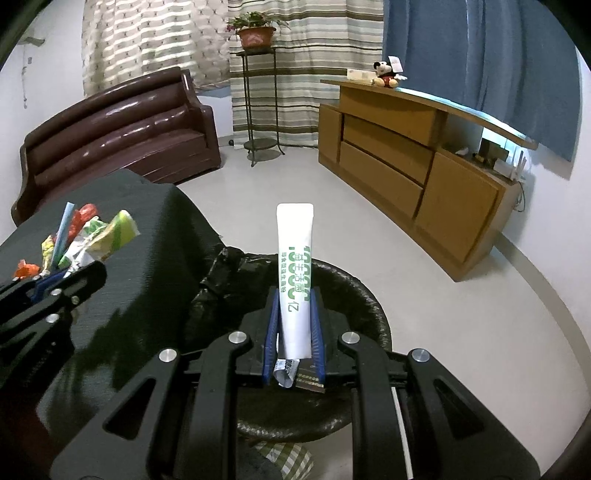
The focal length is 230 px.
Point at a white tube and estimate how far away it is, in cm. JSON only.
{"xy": [294, 217], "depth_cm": 12.5}
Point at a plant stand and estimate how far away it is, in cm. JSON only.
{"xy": [253, 145], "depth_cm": 167.4}
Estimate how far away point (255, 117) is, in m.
1.790
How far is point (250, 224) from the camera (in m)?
1.171
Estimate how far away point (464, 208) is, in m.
0.685
